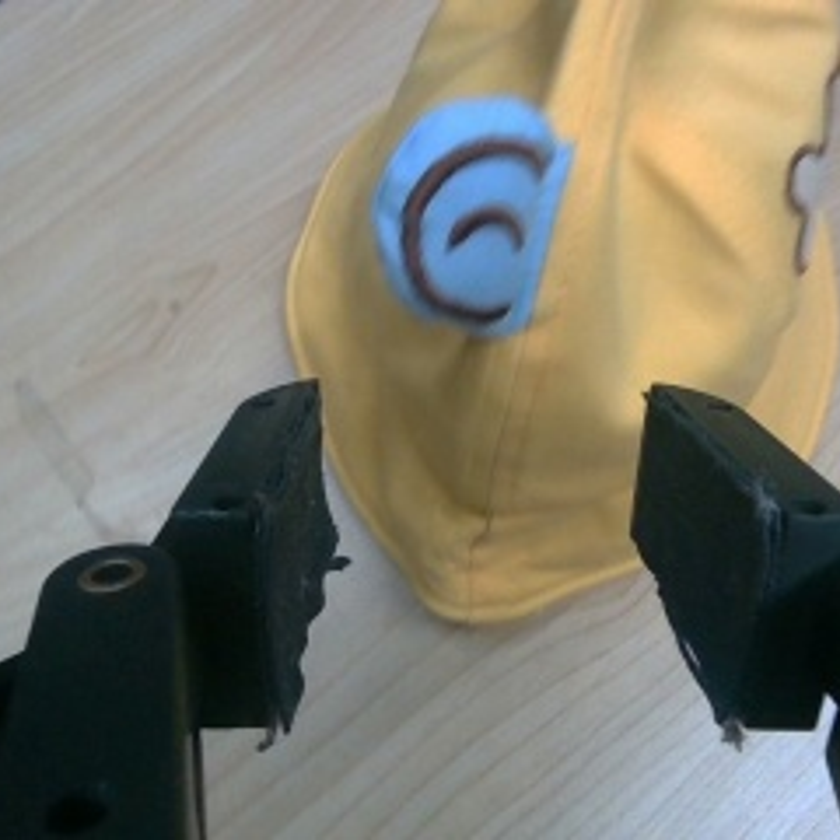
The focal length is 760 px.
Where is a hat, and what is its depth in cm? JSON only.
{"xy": [565, 253], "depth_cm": 15.6}
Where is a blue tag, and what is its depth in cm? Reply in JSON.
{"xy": [467, 197], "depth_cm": 13.9}
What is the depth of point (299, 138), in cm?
31.1
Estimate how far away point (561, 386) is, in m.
0.17
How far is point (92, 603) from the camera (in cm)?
6.7
